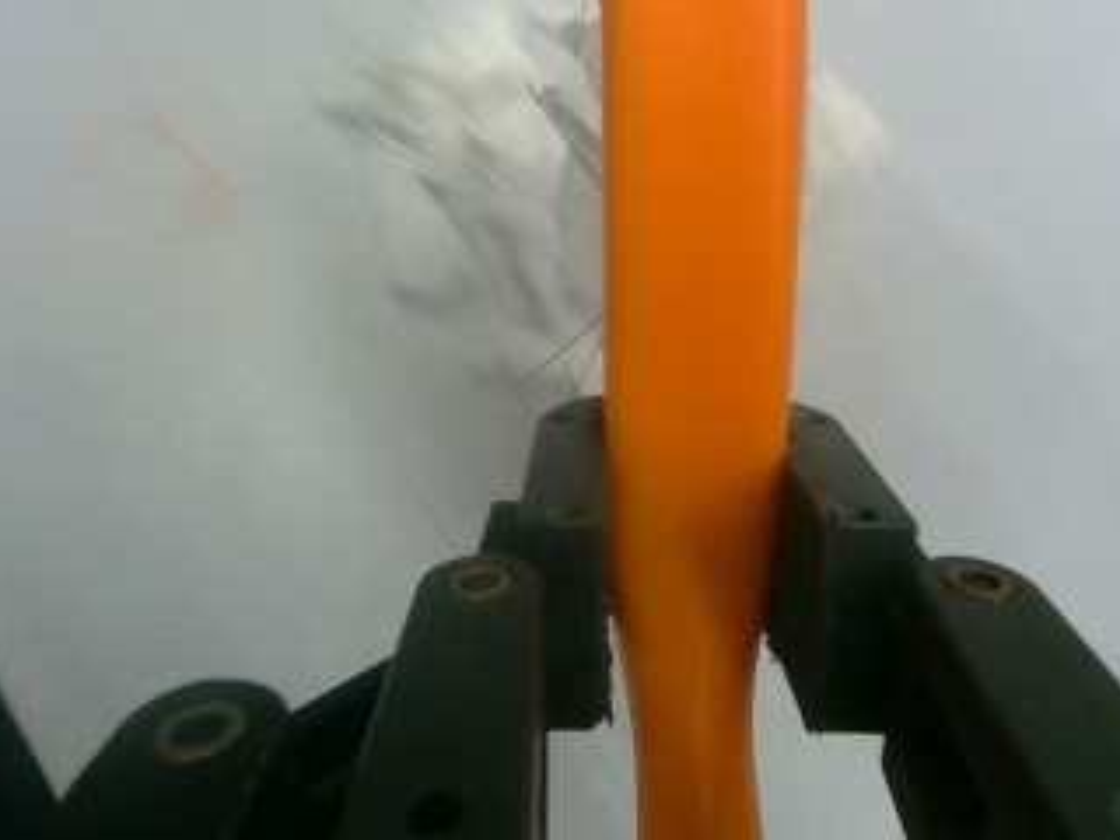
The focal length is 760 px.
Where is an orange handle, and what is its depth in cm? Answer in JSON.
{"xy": [705, 57], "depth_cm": 7.9}
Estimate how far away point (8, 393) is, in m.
0.205
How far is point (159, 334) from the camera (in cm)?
21.3
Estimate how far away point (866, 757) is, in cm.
19.2
